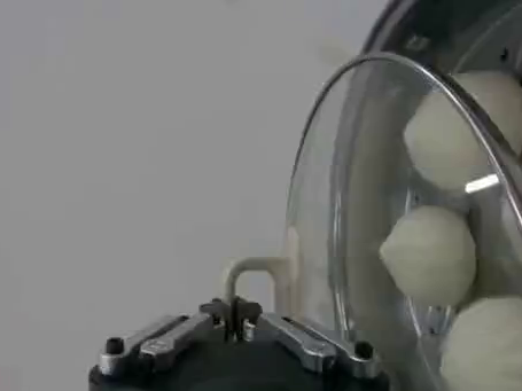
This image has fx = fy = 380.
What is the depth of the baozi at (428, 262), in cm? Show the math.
Physical span ~ 6.8 cm
Edge pixels: (406, 296), (460, 216)
Span in the image = sqrt((460 - 406)**2 + (296 - 216)**2) = 97 px
Depth = focal length * physical span / span in the image = 380 * 6.8 / 97 = 26.6 cm
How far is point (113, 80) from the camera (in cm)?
57.1
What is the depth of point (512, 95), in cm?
22.2
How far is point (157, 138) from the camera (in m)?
0.550
